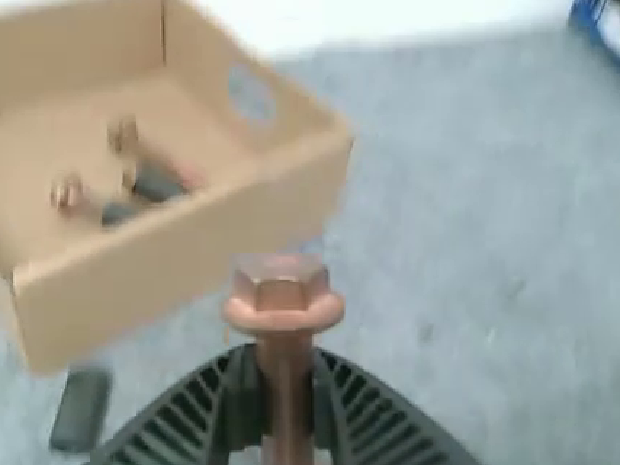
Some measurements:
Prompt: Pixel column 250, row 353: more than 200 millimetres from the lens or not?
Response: nope

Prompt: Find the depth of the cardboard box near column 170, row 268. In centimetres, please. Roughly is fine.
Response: 32 centimetres

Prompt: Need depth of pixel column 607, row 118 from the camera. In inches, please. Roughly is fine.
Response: 21 inches

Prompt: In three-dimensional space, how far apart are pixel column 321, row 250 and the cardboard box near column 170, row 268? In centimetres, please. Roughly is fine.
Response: 10 centimetres

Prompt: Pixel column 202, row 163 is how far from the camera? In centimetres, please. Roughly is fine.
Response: 42 centimetres

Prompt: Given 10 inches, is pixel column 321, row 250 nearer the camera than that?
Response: nope

